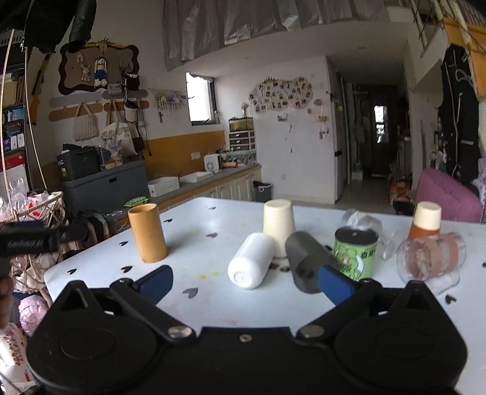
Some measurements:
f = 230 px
If you stood behind the lens, would the cream cup seen at (278, 224) be on your right compared to the orange-and-cream inverted cup seen at (425, 221)?
no

Cutting a strip off one side of this photo to lose the orange-and-cream inverted cup seen at (425, 221) but keep the cream cup seen at (278, 224), which side should I cut, right or left?
right

